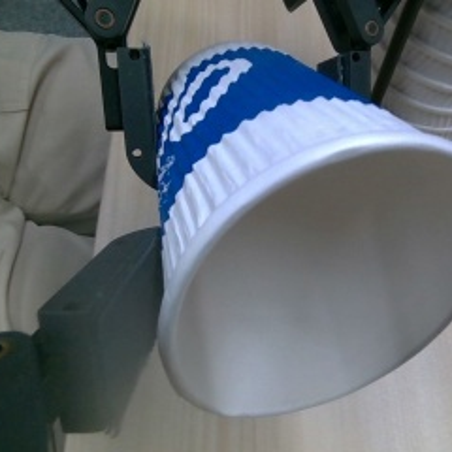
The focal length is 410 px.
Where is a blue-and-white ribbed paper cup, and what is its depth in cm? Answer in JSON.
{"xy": [304, 155], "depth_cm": 6.0}
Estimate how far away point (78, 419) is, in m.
0.067
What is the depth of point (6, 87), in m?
0.340
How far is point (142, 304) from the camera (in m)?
0.077
